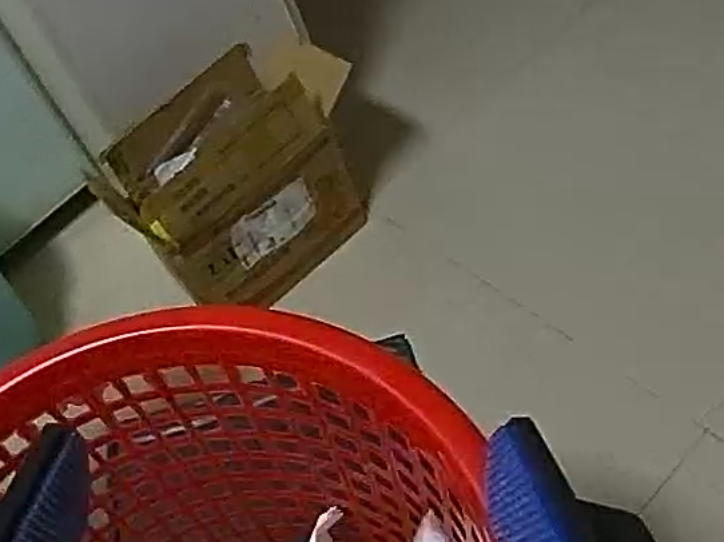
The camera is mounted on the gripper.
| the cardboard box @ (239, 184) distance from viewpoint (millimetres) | 1013 |
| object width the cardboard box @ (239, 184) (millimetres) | 301 |
